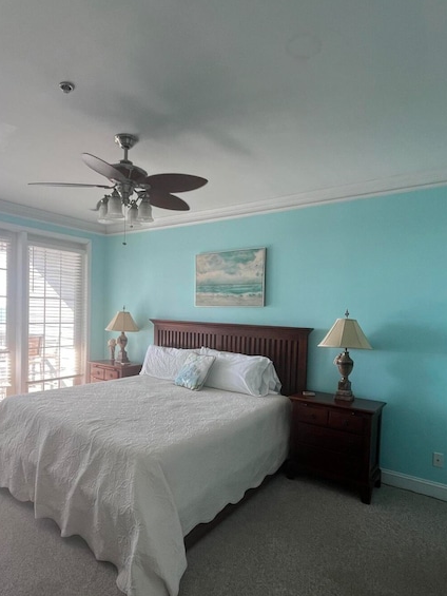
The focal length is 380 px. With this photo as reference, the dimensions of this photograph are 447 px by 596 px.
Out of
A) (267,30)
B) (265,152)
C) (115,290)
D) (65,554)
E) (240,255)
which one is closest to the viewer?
(267,30)

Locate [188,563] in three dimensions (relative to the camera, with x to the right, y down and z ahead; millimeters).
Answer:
(-205, 1530, 2041)

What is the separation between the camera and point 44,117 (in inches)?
92.0

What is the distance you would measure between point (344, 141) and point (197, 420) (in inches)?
83.9

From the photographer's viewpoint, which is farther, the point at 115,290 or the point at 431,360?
the point at 115,290

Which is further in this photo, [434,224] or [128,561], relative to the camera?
[434,224]

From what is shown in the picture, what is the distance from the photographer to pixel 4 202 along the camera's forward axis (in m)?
4.20

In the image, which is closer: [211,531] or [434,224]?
[211,531]

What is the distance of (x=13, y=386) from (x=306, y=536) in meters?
3.77

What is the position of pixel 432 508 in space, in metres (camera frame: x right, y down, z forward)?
(1.57, 1.61, 2.82)

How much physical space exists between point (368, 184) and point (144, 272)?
9.28 ft

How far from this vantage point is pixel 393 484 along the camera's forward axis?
3.17 meters

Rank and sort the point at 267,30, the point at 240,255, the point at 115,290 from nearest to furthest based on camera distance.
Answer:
the point at 267,30, the point at 240,255, the point at 115,290

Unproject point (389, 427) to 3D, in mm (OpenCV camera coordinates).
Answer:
(1413, 1126, 3233)

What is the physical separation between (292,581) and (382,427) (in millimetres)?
1701

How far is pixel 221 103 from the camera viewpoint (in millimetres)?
2196

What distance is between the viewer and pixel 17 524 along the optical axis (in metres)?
2.30

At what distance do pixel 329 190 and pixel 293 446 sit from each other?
2326 mm

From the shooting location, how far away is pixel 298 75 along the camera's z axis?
1.94 m

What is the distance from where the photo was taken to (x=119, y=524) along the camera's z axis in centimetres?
186

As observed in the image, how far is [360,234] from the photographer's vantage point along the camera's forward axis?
3.50 metres

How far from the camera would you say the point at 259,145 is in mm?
2725

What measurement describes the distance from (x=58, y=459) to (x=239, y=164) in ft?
8.12
